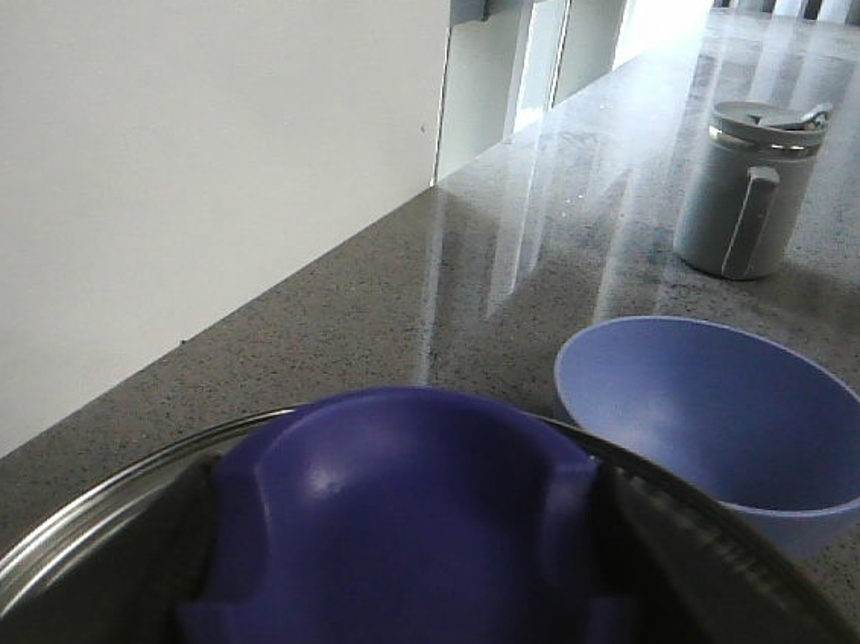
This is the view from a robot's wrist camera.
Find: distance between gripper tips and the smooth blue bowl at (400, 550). 0.008 m
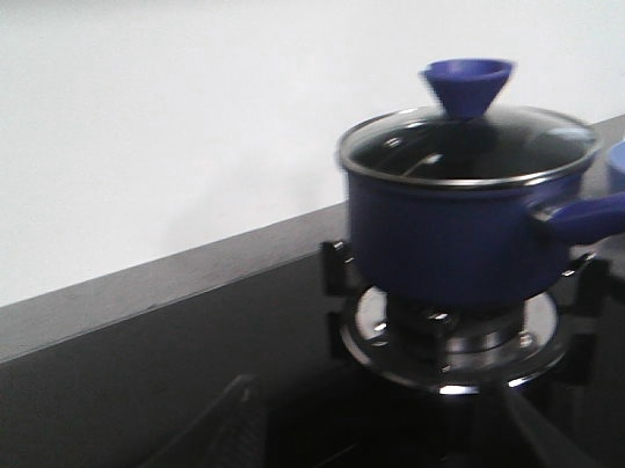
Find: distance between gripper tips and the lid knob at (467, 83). 0.263 m
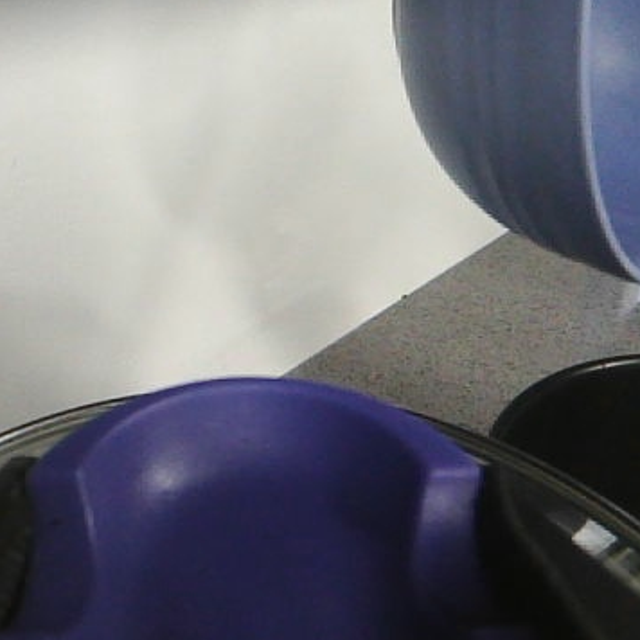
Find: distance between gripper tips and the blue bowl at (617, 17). 0.251 m
